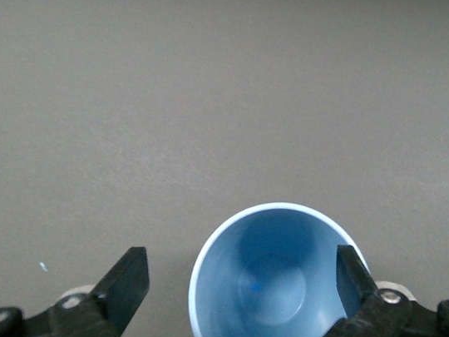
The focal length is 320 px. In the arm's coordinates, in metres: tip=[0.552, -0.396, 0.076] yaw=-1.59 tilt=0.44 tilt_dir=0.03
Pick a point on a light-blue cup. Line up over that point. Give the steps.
Light-blue cup: pixel (263, 284)
Spot straight below the gripper: (251, 266)
Offset right in the image ≈ 0.008 m
Offset up in the image ≈ -0.013 m
Image right, in the arm's axes = (cos(yaw), sin(yaw)) = (cos(-1.59), sin(-1.59)) = (-0.019, -1.000)
Image up, in the arm's axes = (-sin(yaw), cos(yaw)) = (1.000, -0.019)
Move = offset right * image right + offset up * image up = 0.008 * (-0.019, -1.000) + (-0.013) * (1.000, -0.019) = (-0.013, -0.008) m
Goal = tip + move = (0.552, -0.396) + (-0.013, -0.008) = (0.539, -0.404) m
Length of the move = sqrt((-0.013)^2 + (-0.008)^2) = 0.015 m
Lined up before the move (within 0.02 m)? 0.015 < 0.02, so yes
